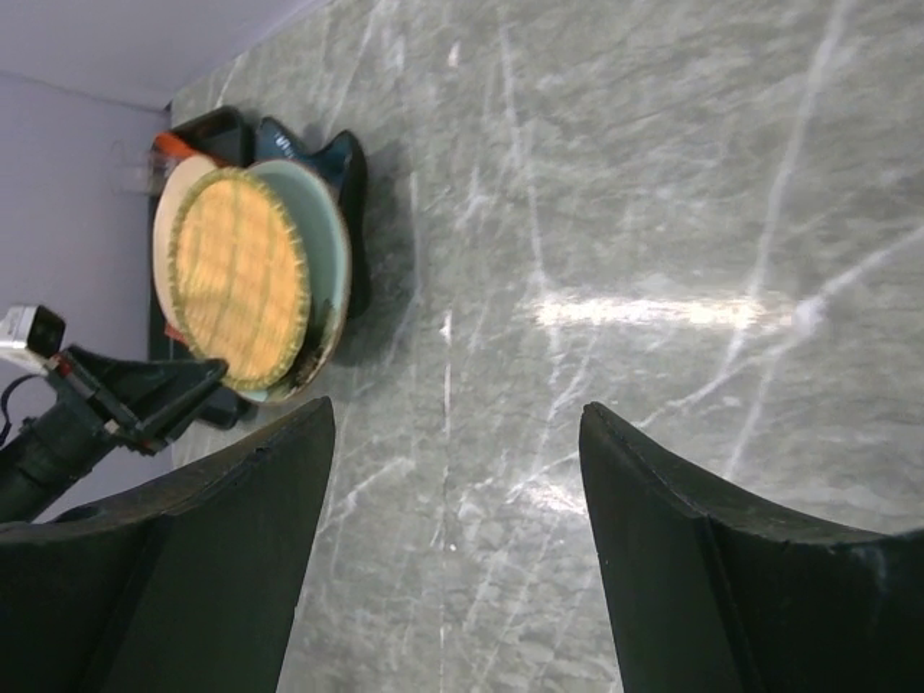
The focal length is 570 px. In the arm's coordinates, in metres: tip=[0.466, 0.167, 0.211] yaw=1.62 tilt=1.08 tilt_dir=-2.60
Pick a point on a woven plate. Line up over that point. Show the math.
Woven plate: pixel (238, 263)
Where the gripper would land: (716, 381)
Offset right in the picture ≈ -0.353 m
Offset up in the picture ≈ 0.088 m
Picture right, in the arm's axes = (cos(yaw), sin(yaw)) = (cos(1.62), sin(1.62)) = (-0.049, 0.999)
Picture up, in the arm's axes = (-sin(yaw), cos(yaw)) = (-0.999, -0.049)
Move = offset right × picture right + offset up × picture up = -0.353 × (-0.049, 0.999) + 0.088 × (-0.999, -0.049) = (-0.071, -0.357) m
Goal = tip + move = (0.466, 0.167) + (-0.071, -0.357) = (0.395, -0.190) m
Length of the move = √((-0.071)² + (-0.357)²) = 0.364 m
Lined up before the move (within 0.02 m)? 0.364 ≥ 0.02, so no
